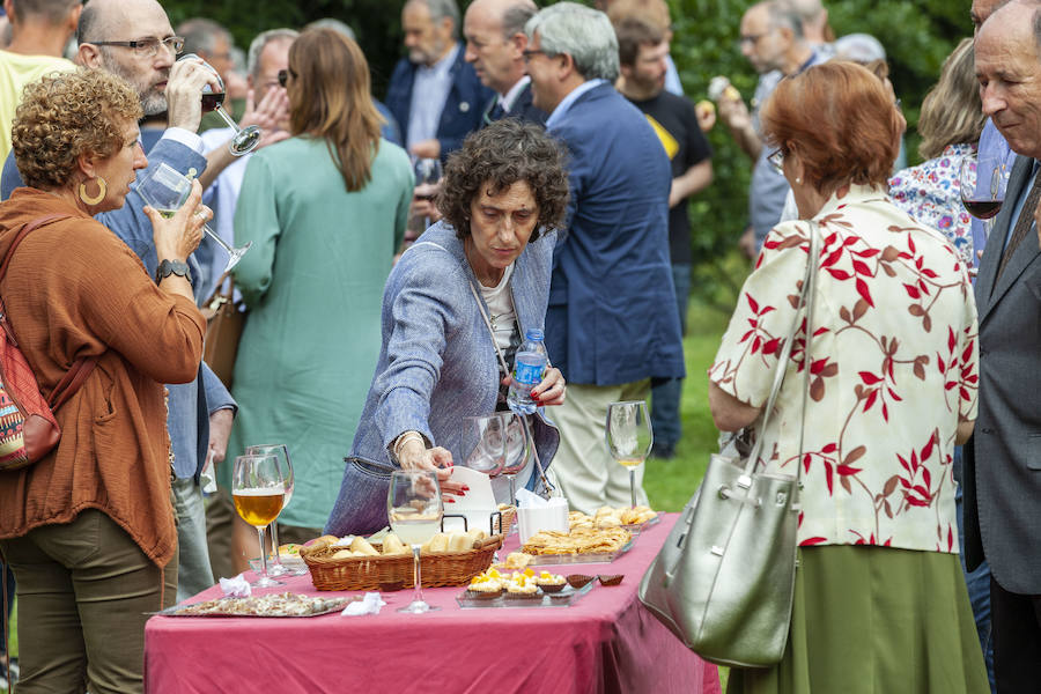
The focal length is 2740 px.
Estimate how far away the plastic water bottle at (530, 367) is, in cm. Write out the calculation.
Opposite edges: (537, 328), (520, 415)
Physical size ≈ 23.6 cm
Size in the image = √((537 - 520)² + (415 - 328)²) = 89 px
Depth = focal length × physical size / size in the image = 2740 × 23.6 / 89 = 726.6 cm
